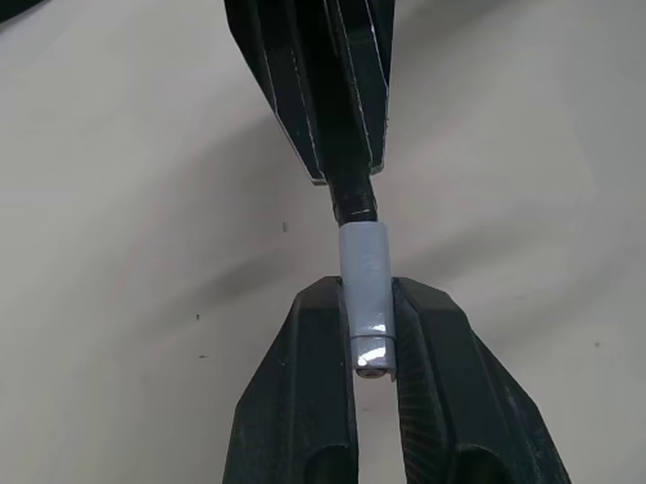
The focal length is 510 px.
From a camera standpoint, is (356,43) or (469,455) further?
(356,43)

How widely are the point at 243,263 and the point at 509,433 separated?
162mm

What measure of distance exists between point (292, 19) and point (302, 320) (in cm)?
6.6

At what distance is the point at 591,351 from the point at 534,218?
5.0cm

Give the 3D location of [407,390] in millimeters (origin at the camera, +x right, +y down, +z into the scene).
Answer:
(13, 23, 77)

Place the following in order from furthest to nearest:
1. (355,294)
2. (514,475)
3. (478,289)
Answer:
(478,289)
(355,294)
(514,475)

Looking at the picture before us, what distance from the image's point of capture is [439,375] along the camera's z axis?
67 mm

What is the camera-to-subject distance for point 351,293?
3.64 inches

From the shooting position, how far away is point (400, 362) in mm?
84

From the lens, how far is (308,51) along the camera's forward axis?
11.0 centimetres

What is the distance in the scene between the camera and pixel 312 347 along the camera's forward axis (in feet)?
0.238

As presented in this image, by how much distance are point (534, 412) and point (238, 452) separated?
3.8 centimetres

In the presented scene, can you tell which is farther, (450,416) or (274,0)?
(274,0)

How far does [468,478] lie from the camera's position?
60 millimetres

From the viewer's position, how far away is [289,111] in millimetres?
102

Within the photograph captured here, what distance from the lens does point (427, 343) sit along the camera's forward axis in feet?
0.239

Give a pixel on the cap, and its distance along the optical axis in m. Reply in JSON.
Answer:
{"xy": [365, 292], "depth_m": 0.092}

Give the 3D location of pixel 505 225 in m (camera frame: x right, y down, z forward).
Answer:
(0.065, -0.006, 0.180)
